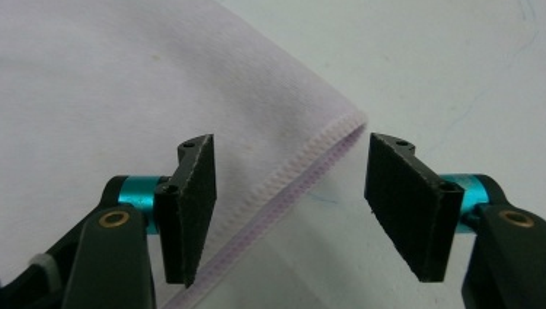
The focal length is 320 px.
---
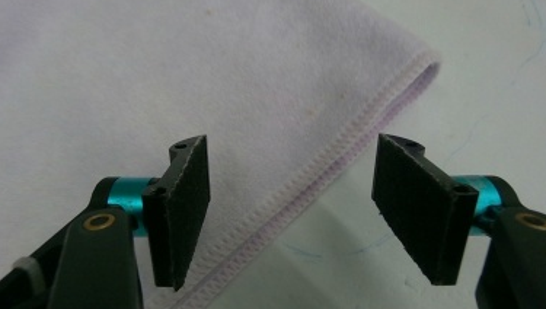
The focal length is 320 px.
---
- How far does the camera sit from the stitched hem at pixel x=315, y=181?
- 121 mm
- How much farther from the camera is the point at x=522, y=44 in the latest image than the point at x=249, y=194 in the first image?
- 46 mm
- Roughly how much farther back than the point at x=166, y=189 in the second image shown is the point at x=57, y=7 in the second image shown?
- 85 mm
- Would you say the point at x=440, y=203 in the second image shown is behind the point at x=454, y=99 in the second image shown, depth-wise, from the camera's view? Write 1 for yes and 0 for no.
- 0
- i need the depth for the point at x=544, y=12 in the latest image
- 157 mm
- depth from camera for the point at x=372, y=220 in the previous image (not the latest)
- 124 mm
